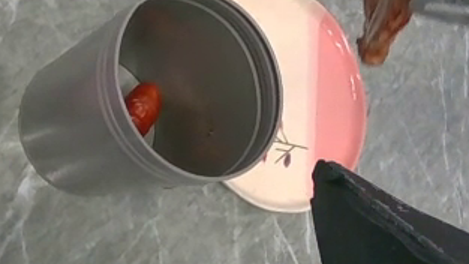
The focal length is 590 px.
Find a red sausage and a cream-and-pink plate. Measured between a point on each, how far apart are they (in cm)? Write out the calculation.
Red sausage: pixel (143, 104), depth: about 42.0 cm
Cream-and-pink plate: pixel (325, 104), depth: about 55.5 cm
Gap across the image: about 16.7 cm
Depth gap = 55.5 - 42.0 = 13.5 cm
Straight-line distance = sqrt(gap across the image^2 + depth gap^2) = sqrt(16.7^2 + 13.5^2) = 21.5 cm
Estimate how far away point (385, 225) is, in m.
0.099
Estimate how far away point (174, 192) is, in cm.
46.3
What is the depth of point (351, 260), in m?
0.117
